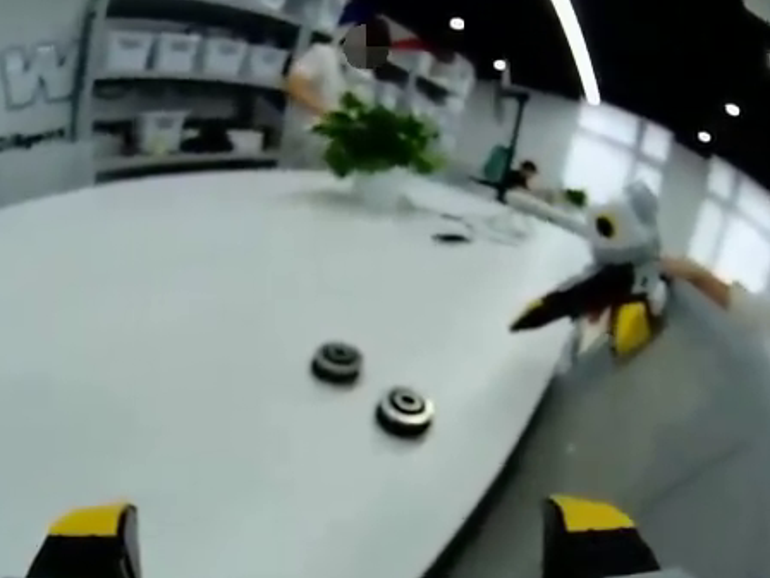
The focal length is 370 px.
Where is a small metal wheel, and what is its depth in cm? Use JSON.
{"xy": [404, 411], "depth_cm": 26.2}
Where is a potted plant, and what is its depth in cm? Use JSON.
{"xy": [378, 145], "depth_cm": 81.6}
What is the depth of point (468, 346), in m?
0.39
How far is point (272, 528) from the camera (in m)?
0.18
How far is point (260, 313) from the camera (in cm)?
38.2
